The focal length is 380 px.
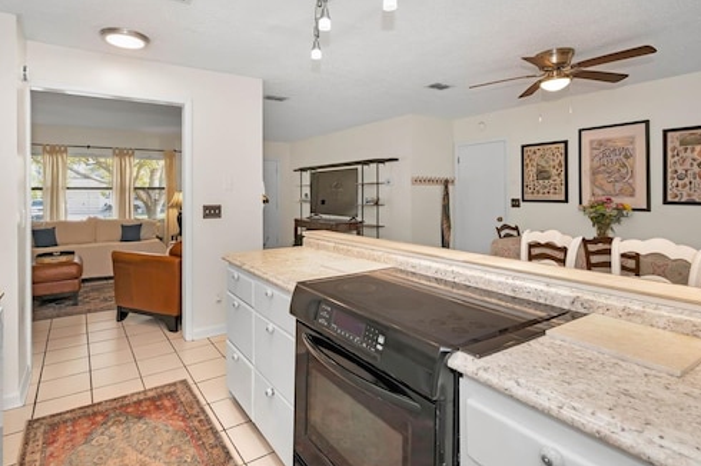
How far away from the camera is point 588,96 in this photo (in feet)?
14.1

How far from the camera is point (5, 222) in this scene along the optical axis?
2.09 meters

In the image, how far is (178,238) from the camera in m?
6.23

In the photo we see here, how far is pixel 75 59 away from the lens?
2.58 metres

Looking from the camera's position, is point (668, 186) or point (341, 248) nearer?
point (341, 248)

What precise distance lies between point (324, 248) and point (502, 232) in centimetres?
324

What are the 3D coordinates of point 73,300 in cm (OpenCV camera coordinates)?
(-325, 79, 423)

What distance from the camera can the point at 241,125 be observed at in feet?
11.0

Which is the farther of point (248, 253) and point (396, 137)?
point (396, 137)

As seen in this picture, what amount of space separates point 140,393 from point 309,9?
8.52 ft

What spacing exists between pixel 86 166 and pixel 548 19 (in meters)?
6.97

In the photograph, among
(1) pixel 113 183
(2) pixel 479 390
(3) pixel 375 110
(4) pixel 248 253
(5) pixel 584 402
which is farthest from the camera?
(1) pixel 113 183

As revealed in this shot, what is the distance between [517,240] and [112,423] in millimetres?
3672

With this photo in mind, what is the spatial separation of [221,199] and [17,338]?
1702mm

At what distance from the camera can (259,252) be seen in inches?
94.9

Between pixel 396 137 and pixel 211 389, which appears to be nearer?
pixel 211 389

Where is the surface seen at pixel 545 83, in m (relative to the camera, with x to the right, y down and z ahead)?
(1.49, -1.17, 3.00)

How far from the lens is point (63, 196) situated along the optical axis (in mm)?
5906

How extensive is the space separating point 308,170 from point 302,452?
6.08 metres

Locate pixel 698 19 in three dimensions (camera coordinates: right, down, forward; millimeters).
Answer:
(2188, -1362, 2513)

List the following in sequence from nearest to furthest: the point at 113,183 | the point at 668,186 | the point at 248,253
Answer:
1. the point at 248,253
2. the point at 668,186
3. the point at 113,183

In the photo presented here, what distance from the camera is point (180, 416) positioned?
218 cm

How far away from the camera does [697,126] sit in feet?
12.0
